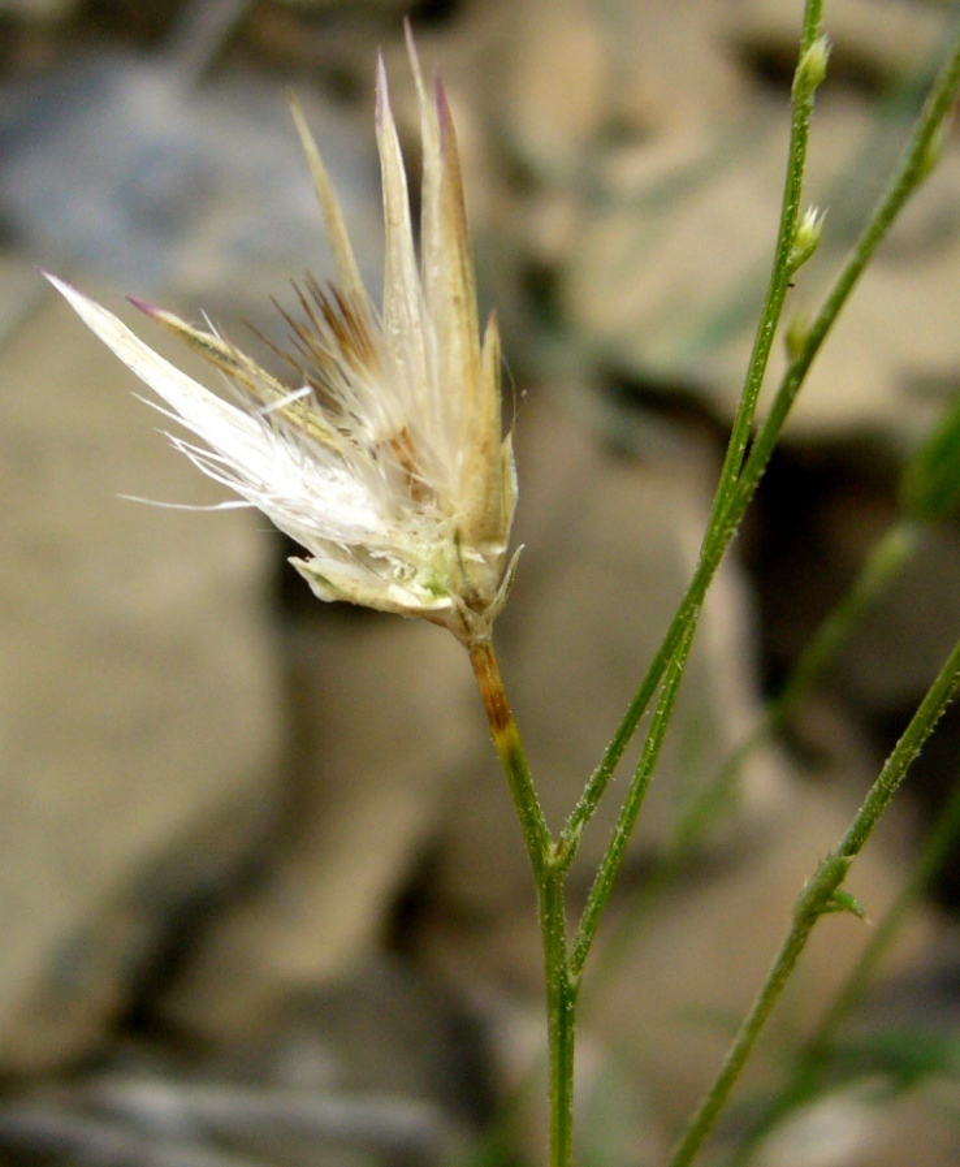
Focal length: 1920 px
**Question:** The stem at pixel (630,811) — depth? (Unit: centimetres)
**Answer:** About 5.9 cm

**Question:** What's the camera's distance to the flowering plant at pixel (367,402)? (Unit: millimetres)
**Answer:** About 63 mm

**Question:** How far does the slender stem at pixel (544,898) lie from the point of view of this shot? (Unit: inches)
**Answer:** About 2.4 in

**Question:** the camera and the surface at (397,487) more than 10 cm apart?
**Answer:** No

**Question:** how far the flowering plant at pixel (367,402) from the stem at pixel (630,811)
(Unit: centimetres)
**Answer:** About 1.6 cm

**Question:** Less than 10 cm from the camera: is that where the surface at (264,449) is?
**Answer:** Yes

